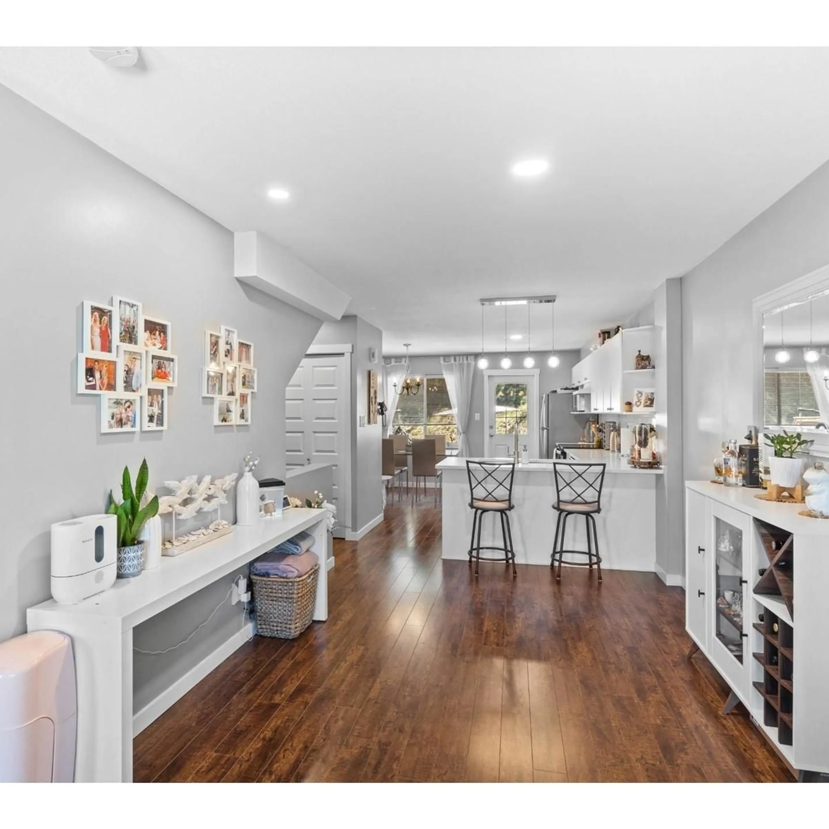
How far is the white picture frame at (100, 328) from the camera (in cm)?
213.9
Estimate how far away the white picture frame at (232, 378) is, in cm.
312.9
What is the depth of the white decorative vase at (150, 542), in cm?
227.3
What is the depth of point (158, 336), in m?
2.496
